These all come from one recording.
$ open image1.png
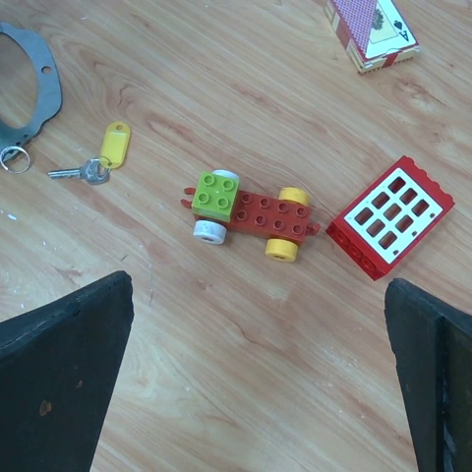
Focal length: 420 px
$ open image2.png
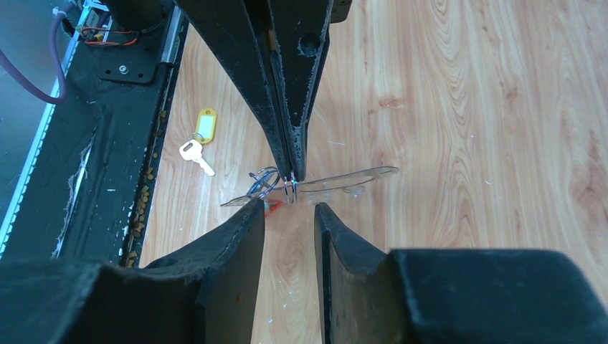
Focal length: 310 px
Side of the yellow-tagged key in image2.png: left.
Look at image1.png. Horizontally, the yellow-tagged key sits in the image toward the left.
